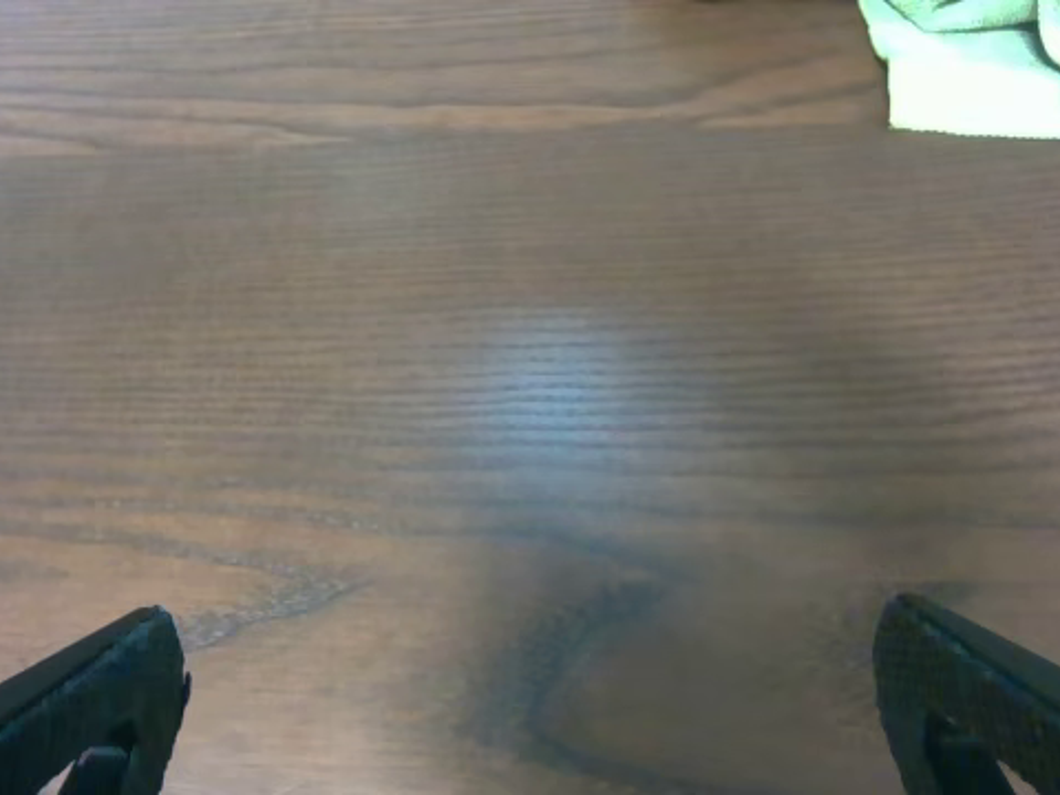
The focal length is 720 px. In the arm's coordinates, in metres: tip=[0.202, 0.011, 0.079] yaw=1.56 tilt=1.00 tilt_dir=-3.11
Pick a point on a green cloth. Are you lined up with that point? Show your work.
Green cloth: pixel (1008, 67)
Going straight down, the gripper lands at: (537, 744)
Gap right in the picture: about 0.182 m
Gap up in the picture: about 0.228 m
Picture right, in the arm's axes = (cos(yaw), sin(yaw)) = (cos(1.56), sin(1.56)) = (0.011, 1.000)
Picture up, in the arm's axes = (-sin(yaw), cos(yaw)) = (-1.000, 0.011)
Move = gap right * picture right + gap up * picture up = 0.182 * (0.011, 1.000) + 0.228 * (-1.000, 0.011) = (-0.226, 0.185) m
New position = tip + move = (0.202, 0.011) + (-0.226, 0.185) = (-0.024, 0.196) m
Distance to move = sqrt((-0.226)^2 + 0.185^2) = 0.292 m
Lined up (within 0.02 m)? 0.292 >= 0.02, so no
